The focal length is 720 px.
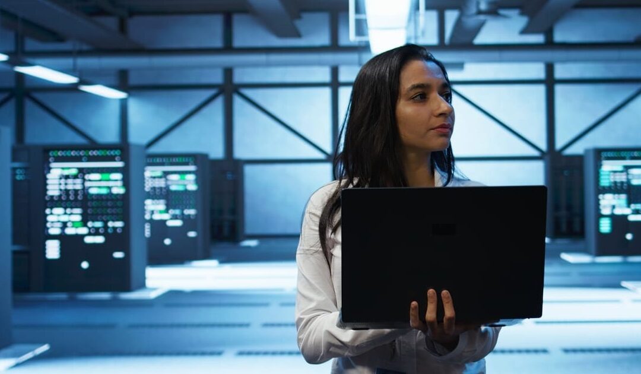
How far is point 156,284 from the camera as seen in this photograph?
9.18 metres

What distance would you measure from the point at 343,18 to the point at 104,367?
12476 mm

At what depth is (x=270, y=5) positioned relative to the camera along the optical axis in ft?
41.8

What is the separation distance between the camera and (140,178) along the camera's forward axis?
28.1 ft

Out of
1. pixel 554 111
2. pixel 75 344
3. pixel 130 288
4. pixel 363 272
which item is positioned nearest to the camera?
pixel 363 272

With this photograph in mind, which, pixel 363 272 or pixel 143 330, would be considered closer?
pixel 363 272

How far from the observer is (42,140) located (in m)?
16.3

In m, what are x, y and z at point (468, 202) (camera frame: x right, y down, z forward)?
(0.28, 0.03, 1.37)

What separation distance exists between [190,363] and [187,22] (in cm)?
1242

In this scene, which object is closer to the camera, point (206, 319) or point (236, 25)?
point (206, 319)

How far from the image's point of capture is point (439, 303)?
1.35m

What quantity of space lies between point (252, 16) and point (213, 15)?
0.91 m

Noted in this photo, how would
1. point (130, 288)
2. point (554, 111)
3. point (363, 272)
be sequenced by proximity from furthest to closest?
point (554, 111)
point (130, 288)
point (363, 272)

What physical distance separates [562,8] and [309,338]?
43.5 ft

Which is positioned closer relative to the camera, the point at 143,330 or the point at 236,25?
the point at 143,330

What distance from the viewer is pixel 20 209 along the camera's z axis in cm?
834

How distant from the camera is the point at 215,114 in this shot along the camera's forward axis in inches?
640

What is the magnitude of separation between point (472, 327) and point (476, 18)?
12.2 meters

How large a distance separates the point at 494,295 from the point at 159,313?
6.23m

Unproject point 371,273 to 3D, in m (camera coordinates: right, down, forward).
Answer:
(0.10, 0.17, 1.37)

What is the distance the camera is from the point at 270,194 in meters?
16.1

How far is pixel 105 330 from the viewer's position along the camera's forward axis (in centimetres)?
646

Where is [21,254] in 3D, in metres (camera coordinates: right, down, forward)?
(-3.45, 0.78, 8.34)
